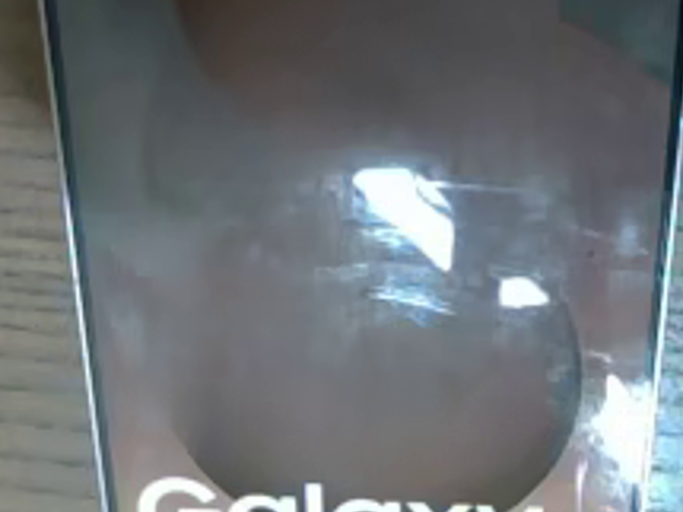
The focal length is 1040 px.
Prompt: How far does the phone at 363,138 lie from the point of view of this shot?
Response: Approximately 5.0 inches.

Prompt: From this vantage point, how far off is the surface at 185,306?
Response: Approximately 5.5 inches.

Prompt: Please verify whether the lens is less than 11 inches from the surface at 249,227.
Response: Yes.

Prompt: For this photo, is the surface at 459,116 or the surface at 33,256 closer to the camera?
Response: The surface at 459,116.

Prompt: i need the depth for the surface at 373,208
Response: Approximately 5.1 inches.

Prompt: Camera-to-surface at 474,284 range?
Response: Approximately 5.2 inches.

